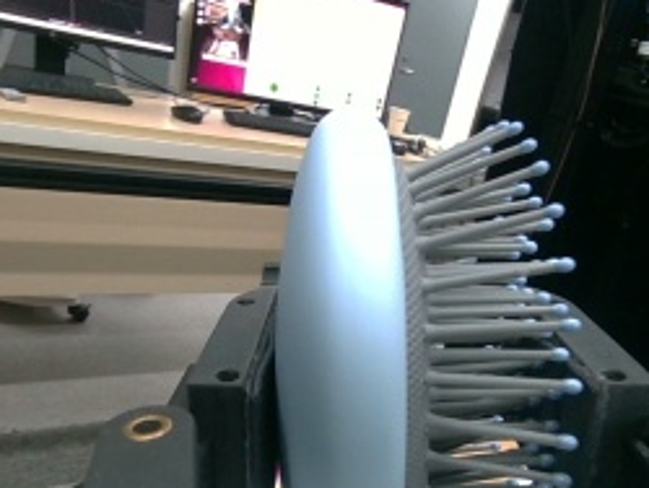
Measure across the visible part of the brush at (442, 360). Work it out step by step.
Actual size: about 4.4 cm
Edges: (276, 360), (562, 360)
Apparent size = 562 - 276 = 286 px
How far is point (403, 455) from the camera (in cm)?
7.1
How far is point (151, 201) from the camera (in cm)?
131.9
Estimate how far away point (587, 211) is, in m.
1.418
